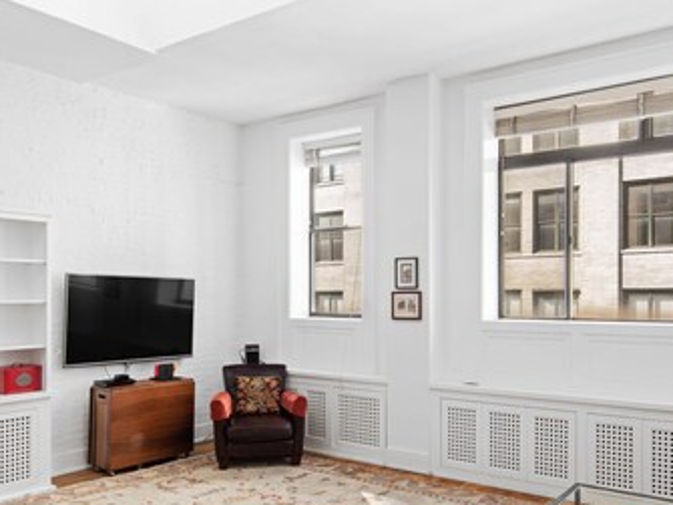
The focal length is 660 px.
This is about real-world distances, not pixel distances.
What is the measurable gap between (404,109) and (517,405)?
7.99 feet

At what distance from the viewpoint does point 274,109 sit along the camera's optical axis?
6.21m

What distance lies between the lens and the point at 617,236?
4.66 metres

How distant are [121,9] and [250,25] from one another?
2.86ft

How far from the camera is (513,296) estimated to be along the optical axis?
515 centimetres

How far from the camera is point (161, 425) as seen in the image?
17.5ft

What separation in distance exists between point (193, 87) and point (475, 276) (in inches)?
108

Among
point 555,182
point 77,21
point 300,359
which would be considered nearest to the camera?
point 77,21

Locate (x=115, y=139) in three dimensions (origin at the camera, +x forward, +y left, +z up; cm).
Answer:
(562, 184, 93)

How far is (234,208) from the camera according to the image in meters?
6.63

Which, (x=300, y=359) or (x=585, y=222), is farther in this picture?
(x=300, y=359)

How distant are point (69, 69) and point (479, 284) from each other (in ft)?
11.3

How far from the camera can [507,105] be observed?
5130mm

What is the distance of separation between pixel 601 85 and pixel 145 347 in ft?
13.4

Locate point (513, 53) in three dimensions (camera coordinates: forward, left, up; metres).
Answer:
(4.77, -1.26, 1.41)

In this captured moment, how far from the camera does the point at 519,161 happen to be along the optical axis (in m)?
5.14

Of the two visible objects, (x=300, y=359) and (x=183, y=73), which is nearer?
(x=183, y=73)

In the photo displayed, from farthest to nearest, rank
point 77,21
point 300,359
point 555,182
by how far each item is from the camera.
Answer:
point 300,359
point 555,182
point 77,21

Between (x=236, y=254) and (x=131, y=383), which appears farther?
(x=236, y=254)

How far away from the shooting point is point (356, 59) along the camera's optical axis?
4.91 meters

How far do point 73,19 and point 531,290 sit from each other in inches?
144

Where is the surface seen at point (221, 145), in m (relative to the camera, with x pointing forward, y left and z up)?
(6.55, 1.11, 1.03)

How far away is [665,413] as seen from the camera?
4.08 metres
